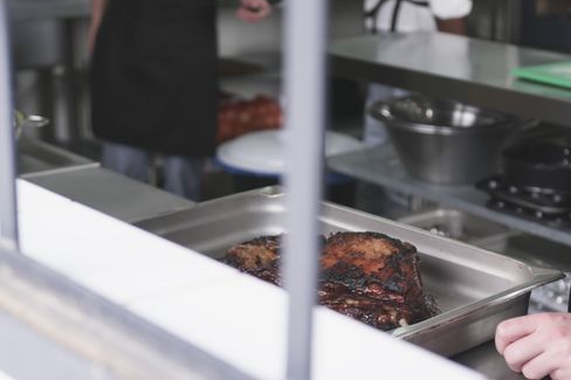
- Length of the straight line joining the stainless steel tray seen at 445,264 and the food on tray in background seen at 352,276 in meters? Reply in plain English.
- The distance of the stainless steel tray seen at 445,264 from the food on tray in background seen at 352,276 is about 0.14m.
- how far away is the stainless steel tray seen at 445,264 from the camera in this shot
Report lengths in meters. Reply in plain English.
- Relative to the camera, the stainless steel tray seen at 445,264 sits at a depth of 2.00m.
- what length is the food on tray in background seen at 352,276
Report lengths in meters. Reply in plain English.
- The physical length of the food on tray in background seen at 352,276 comes to roughly 0.25m.
